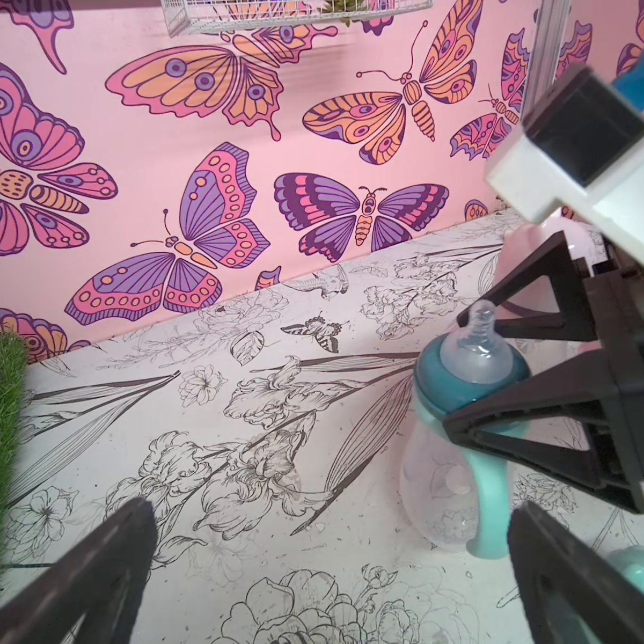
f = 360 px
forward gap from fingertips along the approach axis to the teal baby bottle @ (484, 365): 10.5 centimetres.
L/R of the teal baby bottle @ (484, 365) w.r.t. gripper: Right.
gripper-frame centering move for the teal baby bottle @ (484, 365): 8.4 centimetres to the right, then 2.6 centimetres down.
